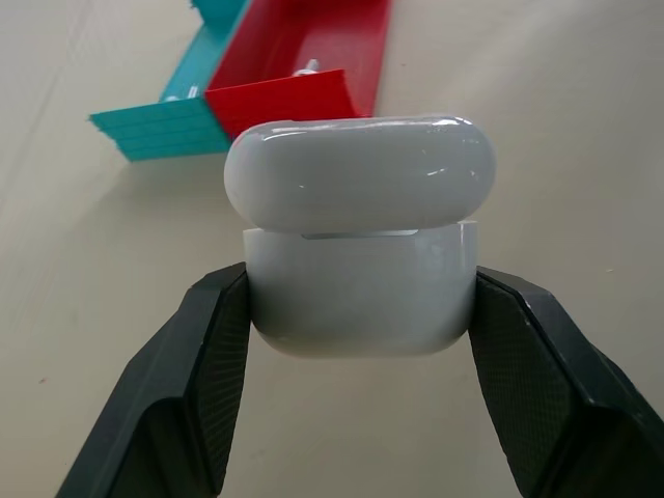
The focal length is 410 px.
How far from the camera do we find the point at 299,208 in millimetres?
75

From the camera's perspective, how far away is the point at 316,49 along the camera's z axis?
279mm

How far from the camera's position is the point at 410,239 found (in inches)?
3.20

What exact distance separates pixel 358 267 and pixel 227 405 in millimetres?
36

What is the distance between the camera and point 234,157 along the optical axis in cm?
7.5

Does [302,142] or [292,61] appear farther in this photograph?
[292,61]

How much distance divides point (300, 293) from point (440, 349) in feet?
0.10

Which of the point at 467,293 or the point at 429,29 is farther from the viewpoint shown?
the point at 429,29

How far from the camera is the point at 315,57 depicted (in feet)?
0.90

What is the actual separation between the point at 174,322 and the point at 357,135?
4.8 centimetres

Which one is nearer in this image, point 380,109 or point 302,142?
point 302,142

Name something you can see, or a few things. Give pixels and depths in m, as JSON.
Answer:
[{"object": "white case", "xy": [358, 249], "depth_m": 0.082}]

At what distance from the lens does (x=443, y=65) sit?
0.25m

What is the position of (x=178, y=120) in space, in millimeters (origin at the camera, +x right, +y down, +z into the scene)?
(-90, -77, 238)

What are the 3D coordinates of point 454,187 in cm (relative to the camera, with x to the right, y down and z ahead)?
(2.3, -1.2, 7.6)

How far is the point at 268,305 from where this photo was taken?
85mm

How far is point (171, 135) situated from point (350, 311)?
215 mm

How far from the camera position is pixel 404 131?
0.256 ft
